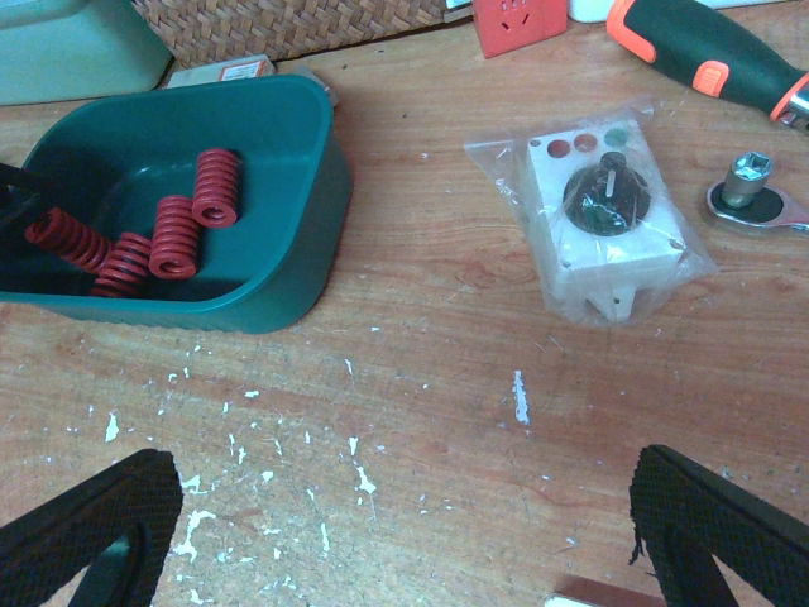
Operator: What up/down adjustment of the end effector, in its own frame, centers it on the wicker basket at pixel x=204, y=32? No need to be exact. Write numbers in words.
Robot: Eighty-nine millimetres up.
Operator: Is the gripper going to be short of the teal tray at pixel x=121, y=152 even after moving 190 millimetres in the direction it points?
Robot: Yes.
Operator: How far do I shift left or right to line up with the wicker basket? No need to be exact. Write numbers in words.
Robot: One hundred sixty-eight millimetres left.
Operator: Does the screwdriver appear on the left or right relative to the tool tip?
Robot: Right.
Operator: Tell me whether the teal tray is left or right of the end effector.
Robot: Left.
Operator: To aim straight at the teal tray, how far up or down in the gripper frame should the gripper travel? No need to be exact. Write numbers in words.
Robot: Three millimetres up.
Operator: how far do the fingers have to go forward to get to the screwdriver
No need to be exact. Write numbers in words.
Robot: Two hundred forty-one millimetres.
